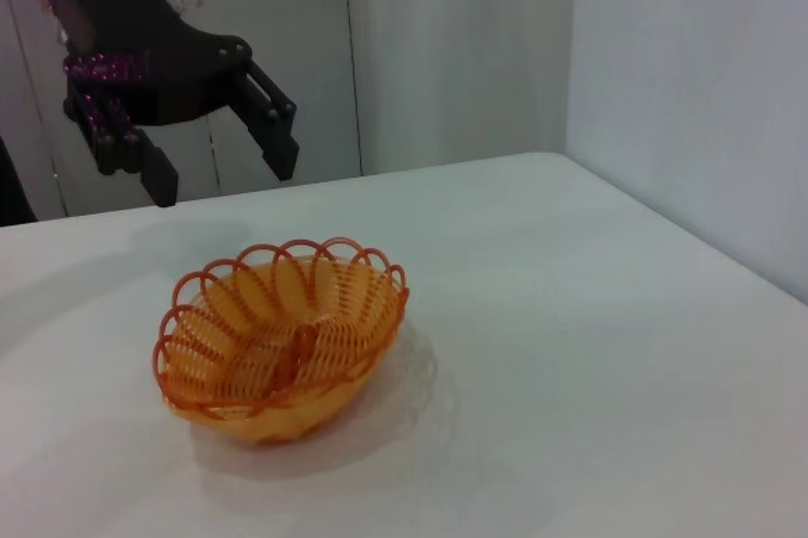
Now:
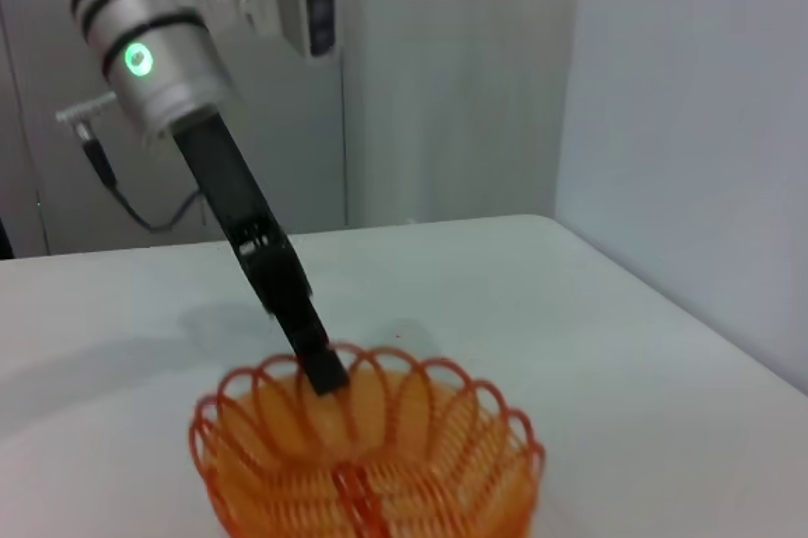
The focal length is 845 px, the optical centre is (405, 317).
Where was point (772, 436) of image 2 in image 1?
[779, 355]
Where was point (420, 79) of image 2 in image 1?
[425, 22]
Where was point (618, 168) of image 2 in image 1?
[622, 97]
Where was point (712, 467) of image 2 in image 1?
[717, 388]
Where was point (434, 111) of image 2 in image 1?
[440, 55]
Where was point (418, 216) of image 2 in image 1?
[430, 164]
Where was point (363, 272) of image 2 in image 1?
[367, 217]
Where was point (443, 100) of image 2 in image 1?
[448, 42]
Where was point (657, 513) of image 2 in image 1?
[660, 434]
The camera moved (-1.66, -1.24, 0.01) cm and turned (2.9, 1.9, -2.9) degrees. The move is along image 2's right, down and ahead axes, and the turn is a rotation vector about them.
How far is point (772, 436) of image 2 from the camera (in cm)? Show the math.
In image 1: (779, 355)
Lens distortion: small
Without the rotation = (779, 355) rotated by (-2.9, -1.9, 2.9) degrees = (744, 415)
Disparity in x = 744 - 772 = -28 px
Pixels from centre = 744 - 405 = 339 px
Depth = (focal length * move right - pixels from centre * move ahead) / disparity = (845 * (-1.66) - 339 * 0.01) / (-28) = (-1402.7 - 3.39) / (-28) = -1406.09 / (-28) = 50.2 cm
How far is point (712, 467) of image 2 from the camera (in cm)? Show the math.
In image 1: (717, 388)
Lens distortion: small
Without the rotation = (717, 388) rotated by (-2.9, -1.9, 2.9) degrees = (682, 445)
Disparity in x = 682 - 712 = -30 px
Pixels from centre = 682 - 405 = 277 px
Depth = (focal length * move right - pixels from centre * move ahead) / disparity = (845 * (-1.66) - 277 * 0.01) / (-30) = (-1402.7 - 2.77) / (-30) = -1405.47 / (-30) = 46.8 cm
